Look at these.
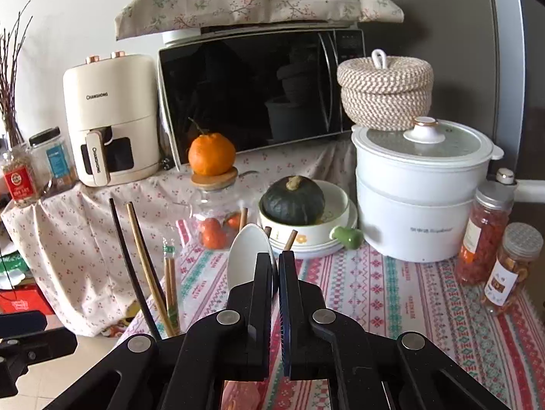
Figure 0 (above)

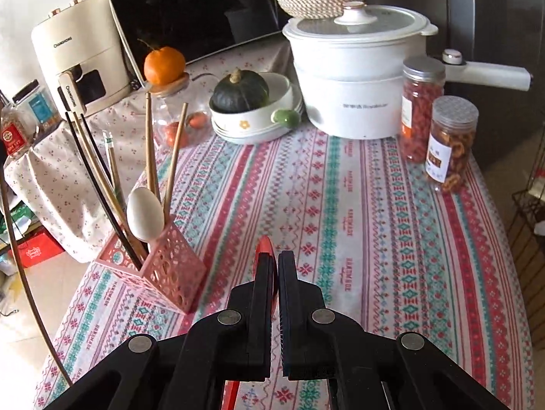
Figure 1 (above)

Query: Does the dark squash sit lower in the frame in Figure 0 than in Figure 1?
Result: yes
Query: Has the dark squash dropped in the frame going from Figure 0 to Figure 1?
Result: no
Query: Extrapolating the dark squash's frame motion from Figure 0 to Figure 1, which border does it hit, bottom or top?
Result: top
